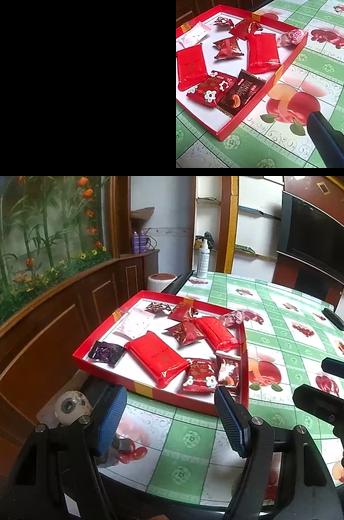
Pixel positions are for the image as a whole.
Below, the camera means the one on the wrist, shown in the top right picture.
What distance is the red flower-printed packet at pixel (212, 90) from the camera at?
24.3 centimetres.
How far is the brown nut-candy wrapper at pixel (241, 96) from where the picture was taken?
24.2 centimetres.
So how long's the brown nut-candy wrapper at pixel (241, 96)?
Estimated 7.0 centimetres.
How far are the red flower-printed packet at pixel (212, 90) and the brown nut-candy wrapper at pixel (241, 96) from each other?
The distance is about 4.3 centimetres.
